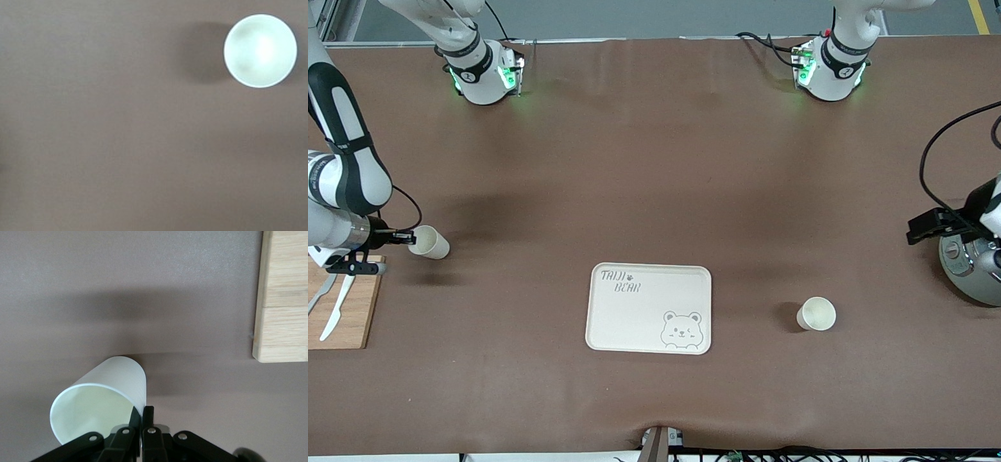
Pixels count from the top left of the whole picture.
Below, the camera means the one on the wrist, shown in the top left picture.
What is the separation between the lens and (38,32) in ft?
1.748

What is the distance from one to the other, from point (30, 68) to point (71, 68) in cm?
5.0

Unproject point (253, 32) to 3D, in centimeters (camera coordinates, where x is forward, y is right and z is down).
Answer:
(47.1, 11.2, -9.3)

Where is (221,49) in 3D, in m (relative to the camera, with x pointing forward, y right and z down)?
(0.526, 0.085, -0.082)

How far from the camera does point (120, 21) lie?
52.6 centimetres

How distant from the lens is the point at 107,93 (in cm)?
54.1

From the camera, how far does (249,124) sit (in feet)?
1.770

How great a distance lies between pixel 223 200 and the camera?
21.91 inches

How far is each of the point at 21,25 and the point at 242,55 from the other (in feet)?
0.888

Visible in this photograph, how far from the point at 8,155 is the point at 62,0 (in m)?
0.208

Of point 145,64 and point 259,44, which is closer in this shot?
point 259,44

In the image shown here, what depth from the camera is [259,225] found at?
0.559 meters

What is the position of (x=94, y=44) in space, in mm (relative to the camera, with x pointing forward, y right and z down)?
(532, -72, -88)

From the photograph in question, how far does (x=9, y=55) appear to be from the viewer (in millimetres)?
539

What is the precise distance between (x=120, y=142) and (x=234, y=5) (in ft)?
0.732

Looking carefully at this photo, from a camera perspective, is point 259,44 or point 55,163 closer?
point 259,44

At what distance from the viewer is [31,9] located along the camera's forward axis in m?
0.529

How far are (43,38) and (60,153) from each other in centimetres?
14.6

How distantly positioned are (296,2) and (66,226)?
0.411 meters

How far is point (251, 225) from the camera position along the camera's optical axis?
560mm
